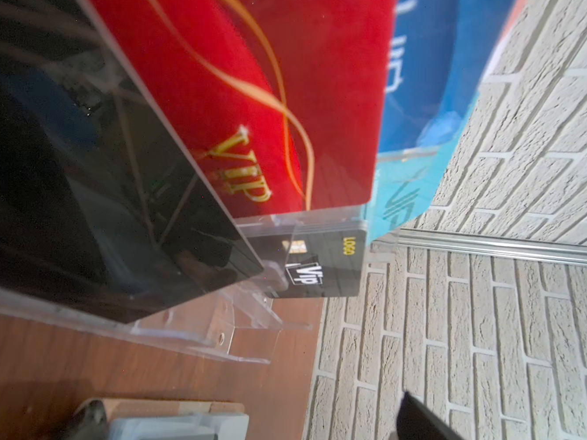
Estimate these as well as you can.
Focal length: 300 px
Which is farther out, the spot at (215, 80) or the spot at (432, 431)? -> The spot at (432, 431).
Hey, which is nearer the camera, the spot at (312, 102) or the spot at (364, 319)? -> The spot at (312, 102).
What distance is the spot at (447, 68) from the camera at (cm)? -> 8.1 cm.
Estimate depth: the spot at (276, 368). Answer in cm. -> 33.2 cm.
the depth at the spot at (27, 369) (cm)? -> 6.5 cm.
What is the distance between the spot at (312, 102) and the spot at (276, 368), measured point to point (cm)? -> 32.6 cm.
